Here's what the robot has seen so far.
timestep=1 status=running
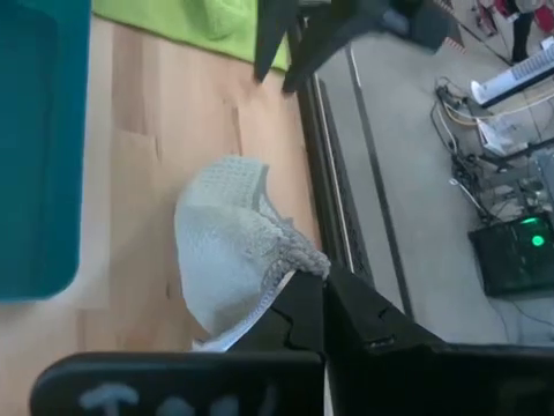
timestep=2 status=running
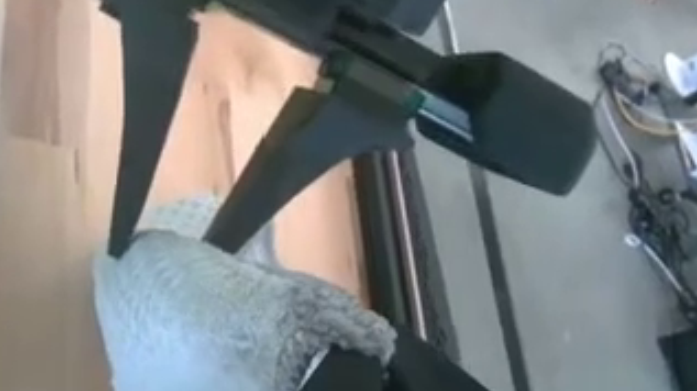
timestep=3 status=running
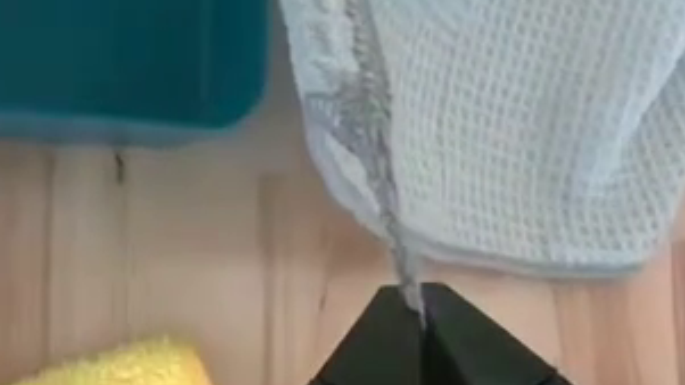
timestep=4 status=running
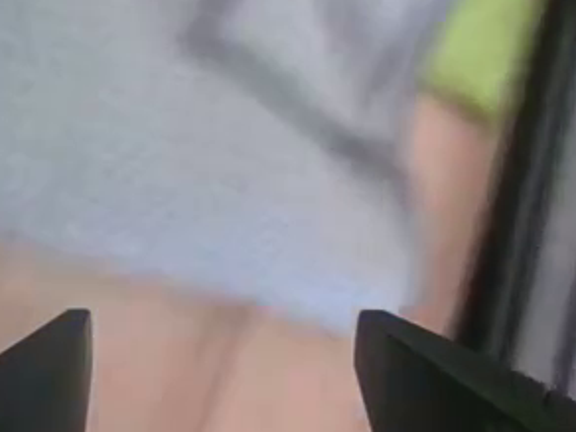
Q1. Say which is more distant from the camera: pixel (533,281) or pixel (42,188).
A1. pixel (533,281)

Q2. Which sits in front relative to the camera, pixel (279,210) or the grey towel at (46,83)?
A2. the grey towel at (46,83)

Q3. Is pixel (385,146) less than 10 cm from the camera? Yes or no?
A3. no

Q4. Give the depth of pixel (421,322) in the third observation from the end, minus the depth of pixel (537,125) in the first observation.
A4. -257 cm

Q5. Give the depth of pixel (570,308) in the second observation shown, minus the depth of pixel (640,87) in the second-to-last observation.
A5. 197 cm

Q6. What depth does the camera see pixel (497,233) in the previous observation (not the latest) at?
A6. 32 cm

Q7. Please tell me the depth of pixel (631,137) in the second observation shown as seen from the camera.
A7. 310 cm

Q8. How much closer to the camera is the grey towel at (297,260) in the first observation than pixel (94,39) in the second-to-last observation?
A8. 18 cm

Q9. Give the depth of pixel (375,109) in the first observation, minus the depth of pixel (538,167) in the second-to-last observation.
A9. 202 cm

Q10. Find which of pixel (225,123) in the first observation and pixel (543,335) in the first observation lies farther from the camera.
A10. pixel (543,335) in the first observation

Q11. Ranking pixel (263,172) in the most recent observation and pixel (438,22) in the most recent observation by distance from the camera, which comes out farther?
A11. pixel (438,22) in the most recent observation

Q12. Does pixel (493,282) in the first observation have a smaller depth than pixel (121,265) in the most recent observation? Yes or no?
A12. no

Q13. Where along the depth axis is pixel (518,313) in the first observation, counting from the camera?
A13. 253 cm

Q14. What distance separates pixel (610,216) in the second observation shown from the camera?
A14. 273 cm

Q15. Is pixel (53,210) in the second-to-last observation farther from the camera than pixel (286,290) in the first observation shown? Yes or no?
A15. yes

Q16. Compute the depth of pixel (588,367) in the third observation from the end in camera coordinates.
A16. 224 cm

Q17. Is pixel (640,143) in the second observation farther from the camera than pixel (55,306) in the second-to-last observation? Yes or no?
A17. yes

